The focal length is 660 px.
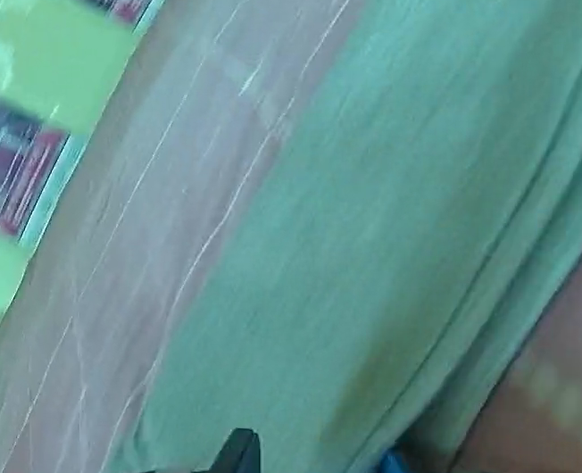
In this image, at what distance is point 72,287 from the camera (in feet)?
2.757

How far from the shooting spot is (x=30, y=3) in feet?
5.981

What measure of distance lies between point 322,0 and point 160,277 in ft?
0.786

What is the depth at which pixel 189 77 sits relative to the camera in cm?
73.7

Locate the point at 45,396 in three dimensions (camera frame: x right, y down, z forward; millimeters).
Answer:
(-298, 187, 751)

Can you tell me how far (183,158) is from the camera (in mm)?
602

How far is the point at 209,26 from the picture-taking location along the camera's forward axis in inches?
31.18

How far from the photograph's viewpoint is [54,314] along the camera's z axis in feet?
2.944

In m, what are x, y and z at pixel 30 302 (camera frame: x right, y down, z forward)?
(-0.520, 0.125, 1.259)

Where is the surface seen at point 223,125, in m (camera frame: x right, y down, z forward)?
(-0.054, -0.088, 0.525)

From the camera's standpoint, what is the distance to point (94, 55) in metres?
1.933

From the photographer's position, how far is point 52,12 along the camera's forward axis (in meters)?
1.850

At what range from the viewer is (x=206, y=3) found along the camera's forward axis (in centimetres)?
88.8
